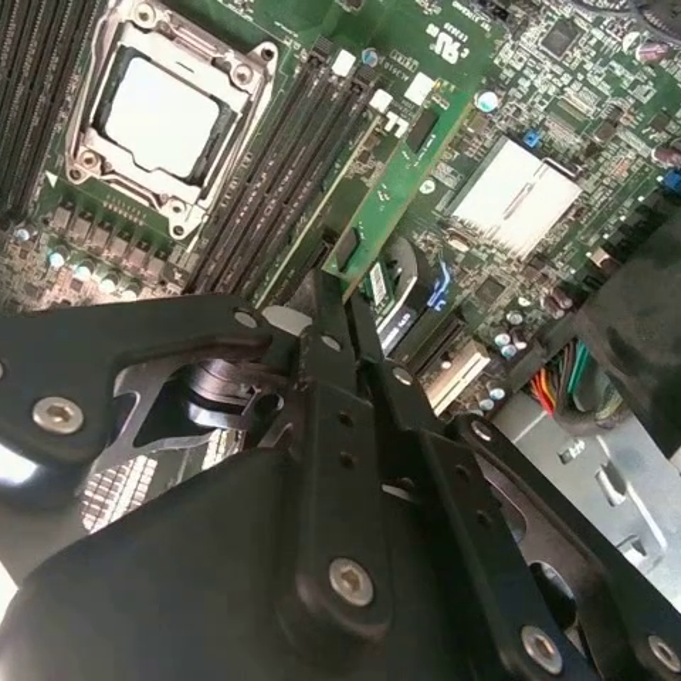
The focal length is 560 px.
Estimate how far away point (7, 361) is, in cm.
7.8
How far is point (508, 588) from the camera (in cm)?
7.4
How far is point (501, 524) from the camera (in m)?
0.088
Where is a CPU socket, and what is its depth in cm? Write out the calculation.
Location: (173, 102)
Edges: (81, 91), (244, 148)
Size in the image = sqrt((244 - 81)^2 + (148 - 91)^2) = 173 px
Real size ≈ 7.7 cm
Distance from the camera = focal length * real size / size in the image = 560 * 7.7 / 173 = 24.9 cm
